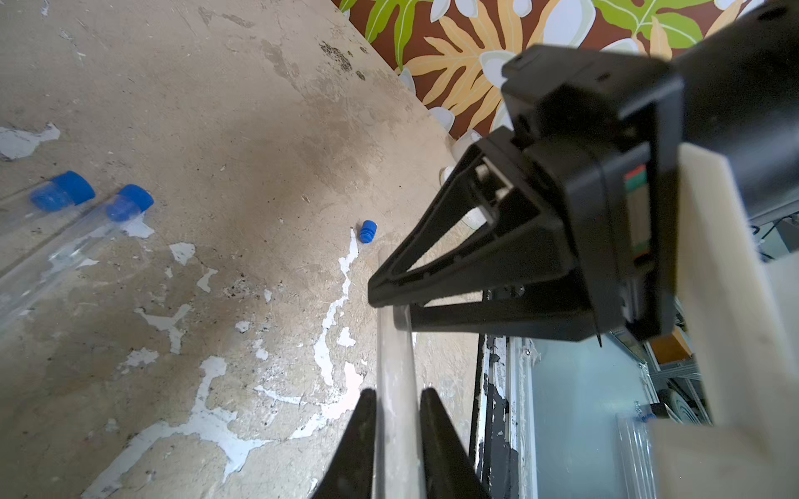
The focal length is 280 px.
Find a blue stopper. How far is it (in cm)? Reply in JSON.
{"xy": [370, 227], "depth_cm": 29.2}
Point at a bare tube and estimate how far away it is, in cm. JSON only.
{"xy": [398, 445], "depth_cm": 7.6}
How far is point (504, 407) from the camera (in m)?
0.315
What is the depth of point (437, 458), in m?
0.065
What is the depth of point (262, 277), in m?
0.210
